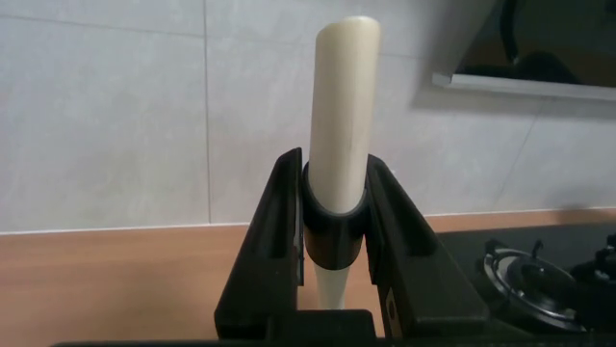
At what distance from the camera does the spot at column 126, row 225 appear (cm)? 68 cm
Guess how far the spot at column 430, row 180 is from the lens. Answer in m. 0.85 m
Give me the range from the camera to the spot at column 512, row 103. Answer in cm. 78 cm
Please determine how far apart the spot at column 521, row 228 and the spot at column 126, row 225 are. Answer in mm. 1010 mm
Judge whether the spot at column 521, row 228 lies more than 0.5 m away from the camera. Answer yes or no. yes
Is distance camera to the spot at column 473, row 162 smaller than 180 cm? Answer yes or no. yes
